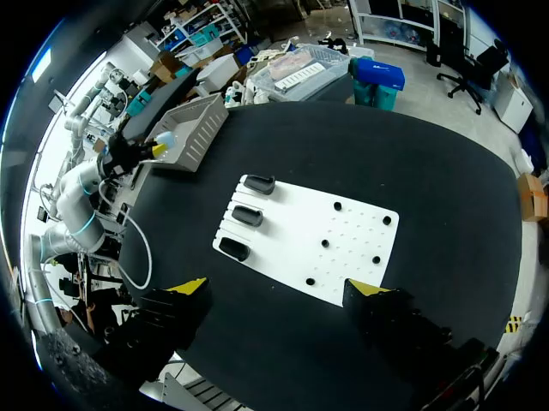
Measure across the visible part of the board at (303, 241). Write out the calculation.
Actual span ≈ 15.9 cm
Opposite edges: (291, 286), (318, 191)
Span in pixels = √((318 - 291)² + (286 - 191)²) = 99 px
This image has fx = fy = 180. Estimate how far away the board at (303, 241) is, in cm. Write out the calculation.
Distance from the camera = focal length · actual span / span in pixels = 180 · 15.9 / 99 = 28.9 cm
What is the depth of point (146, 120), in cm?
95.1
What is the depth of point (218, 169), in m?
0.409
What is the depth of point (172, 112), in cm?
53.5
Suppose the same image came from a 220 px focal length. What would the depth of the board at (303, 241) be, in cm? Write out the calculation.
Distance from the camera = focal length · actual span / span in pixels = 220 · 15.9 / 99 = 35.3 cm
